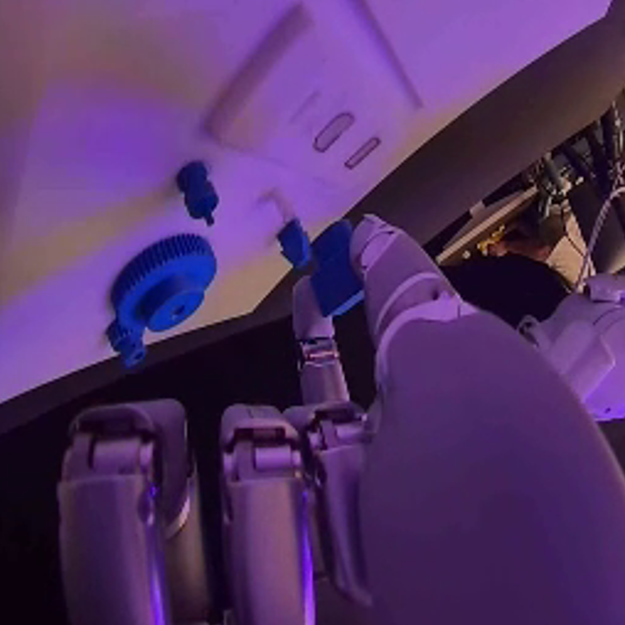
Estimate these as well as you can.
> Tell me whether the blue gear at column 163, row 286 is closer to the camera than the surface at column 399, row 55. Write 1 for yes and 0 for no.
0
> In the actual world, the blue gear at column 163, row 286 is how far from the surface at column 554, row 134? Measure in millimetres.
536 mm.
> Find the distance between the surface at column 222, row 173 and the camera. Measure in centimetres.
15.7 cm.
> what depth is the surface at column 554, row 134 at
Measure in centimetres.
39.6 cm.
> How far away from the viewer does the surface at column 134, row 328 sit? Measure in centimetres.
18.9 cm.
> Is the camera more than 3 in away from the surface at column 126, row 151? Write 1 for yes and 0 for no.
1
